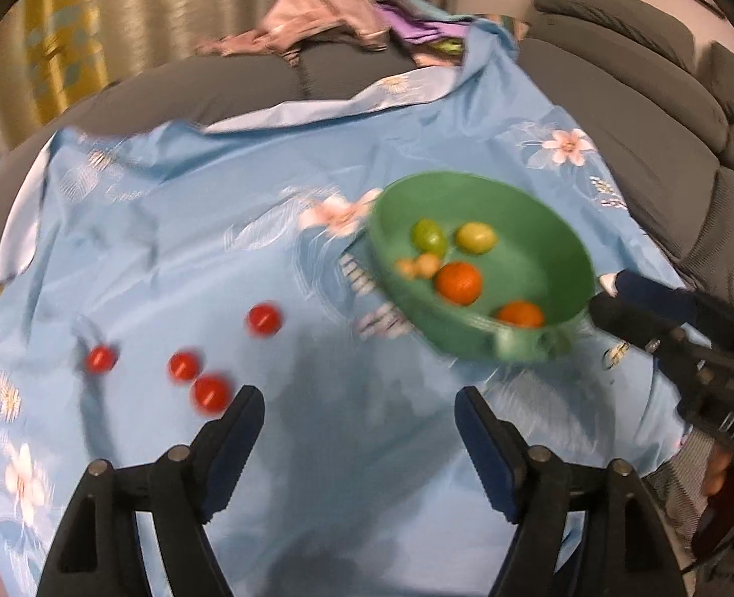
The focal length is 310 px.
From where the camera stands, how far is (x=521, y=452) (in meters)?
0.070

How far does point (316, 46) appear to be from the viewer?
47.3 cm

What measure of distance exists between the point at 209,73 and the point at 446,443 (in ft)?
2.123

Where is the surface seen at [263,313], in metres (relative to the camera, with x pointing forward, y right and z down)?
(0.244, -0.085, 0.012)

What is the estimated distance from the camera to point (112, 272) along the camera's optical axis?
0.256m

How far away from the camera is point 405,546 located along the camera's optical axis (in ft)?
0.494

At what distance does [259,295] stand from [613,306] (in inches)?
10.76

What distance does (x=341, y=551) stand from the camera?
0.475 ft

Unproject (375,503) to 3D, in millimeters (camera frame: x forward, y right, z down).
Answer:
(166, 6, 130)

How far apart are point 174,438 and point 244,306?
0.135 metres

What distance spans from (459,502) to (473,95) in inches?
29.05

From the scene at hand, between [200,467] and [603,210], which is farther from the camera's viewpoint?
[603,210]

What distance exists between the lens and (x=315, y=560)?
0.139m

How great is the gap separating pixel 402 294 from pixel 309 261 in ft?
0.363

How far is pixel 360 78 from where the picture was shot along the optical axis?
1.709ft

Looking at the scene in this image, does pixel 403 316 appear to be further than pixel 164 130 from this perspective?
No

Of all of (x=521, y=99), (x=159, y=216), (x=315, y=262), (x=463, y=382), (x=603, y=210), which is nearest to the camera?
(x=463, y=382)

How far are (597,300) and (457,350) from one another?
0.113 meters

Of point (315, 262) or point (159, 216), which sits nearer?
point (315, 262)

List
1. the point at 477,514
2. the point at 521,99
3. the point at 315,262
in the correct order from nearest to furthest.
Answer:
the point at 477,514 → the point at 315,262 → the point at 521,99

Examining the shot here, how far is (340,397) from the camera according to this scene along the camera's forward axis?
222mm

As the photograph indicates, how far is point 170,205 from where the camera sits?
1.222ft

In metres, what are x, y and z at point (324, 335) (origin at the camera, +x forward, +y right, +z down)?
(0.258, -0.036, 0.031)
